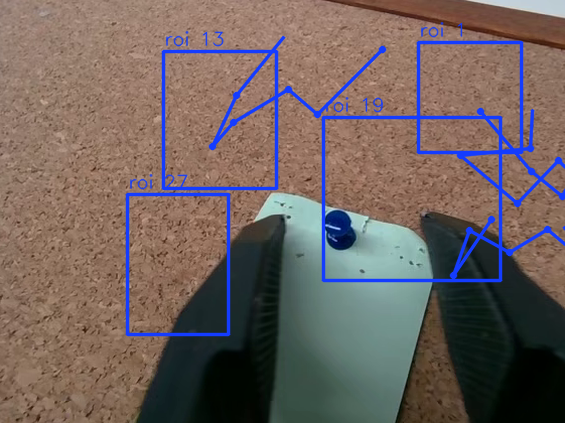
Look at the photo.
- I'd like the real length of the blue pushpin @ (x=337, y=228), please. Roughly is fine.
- 11 mm
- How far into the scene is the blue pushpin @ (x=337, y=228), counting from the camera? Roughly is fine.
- 106 mm
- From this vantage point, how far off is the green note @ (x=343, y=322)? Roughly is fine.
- 95 mm
